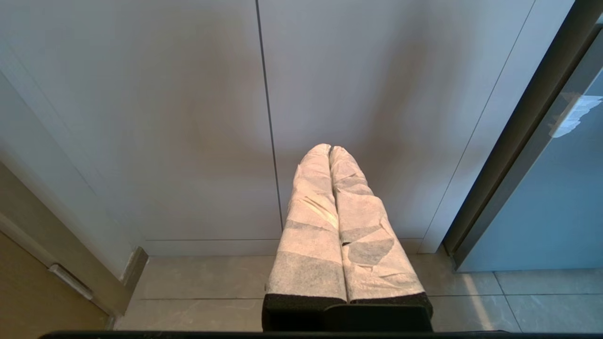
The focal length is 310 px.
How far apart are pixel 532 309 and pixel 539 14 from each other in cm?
86.9

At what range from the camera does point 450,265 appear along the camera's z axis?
104.7 centimetres

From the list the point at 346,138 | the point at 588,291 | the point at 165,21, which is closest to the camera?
the point at 165,21

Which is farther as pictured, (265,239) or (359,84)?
(265,239)

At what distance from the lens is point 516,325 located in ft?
2.99

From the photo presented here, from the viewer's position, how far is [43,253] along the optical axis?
0.68m

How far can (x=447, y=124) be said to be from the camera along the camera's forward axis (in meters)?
0.68

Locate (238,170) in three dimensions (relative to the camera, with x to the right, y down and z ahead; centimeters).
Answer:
(-16.2, -1.0, 78.2)

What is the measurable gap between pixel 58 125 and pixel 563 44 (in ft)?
3.39

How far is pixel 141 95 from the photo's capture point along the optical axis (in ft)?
2.03

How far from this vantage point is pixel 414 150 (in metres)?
0.74

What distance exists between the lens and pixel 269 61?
57.2cm

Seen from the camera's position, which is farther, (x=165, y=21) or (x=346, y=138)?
(x=346, y=138)

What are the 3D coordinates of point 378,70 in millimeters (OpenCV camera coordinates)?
(147, -199, 587)

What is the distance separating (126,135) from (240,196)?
31.9 cm

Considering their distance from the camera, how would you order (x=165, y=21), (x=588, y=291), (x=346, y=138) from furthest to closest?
(x=588, y=291) → (x=346, y=138) → (x=165, y=21)

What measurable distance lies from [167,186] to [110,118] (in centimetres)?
23.1

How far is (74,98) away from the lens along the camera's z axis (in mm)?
618

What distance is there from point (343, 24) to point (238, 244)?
30.52 inches

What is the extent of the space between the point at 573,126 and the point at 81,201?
111.9cm

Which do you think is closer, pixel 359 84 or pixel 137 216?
pixel 359 84

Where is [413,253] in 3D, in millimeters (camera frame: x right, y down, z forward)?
(395, 280, 1079)

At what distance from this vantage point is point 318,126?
2.243 ft
